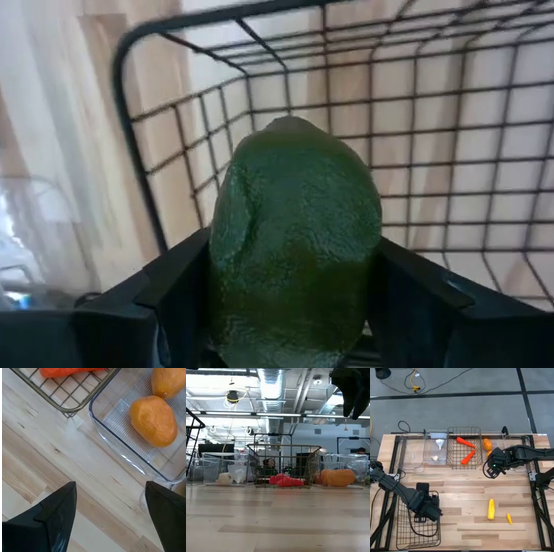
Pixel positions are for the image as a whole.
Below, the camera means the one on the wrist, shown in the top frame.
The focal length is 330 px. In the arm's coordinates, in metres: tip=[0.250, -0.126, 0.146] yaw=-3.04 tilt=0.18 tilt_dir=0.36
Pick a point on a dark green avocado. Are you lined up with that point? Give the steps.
Dark green avocado: pixel (293, 235)
Where the gripper would land: (283, 244)
Error right in the image ~ 0.004 m
Error up in the image ~ 0.019 m
Image right, in the arm's axes = (cos(yaw), sin(yaw)) = (cos(-3.04), sin(-3.04)) = (-0.995, -0.101)
Image up, in the arm's axes = (-sin(yaw), cos(yaw)) = (0.101, -0.995)
Move = error right * image right + error up * image up = 0.004 * (-0.995, -0.101) + 0.019 * (0.101, -0.995) = (-0.002, -0.019) m
Goal = tip + move = (0.250, -0.126) + (-0.002, -0.019) = (0.248, -0.145) m
Length of the move = sqrt((-0.002)**2 + (-0.019)**2) = 0.019 m
Lined up (within 0.02 m)? 0.019 < 0.02, so yes
